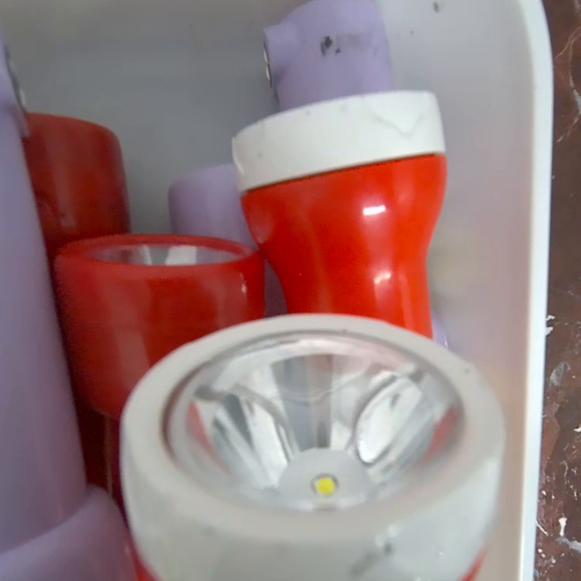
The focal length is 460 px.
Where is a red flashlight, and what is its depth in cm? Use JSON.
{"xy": [341, 165], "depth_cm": 8.7}
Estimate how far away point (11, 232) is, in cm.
8.3
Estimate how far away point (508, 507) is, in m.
0.145
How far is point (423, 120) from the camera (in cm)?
9.2
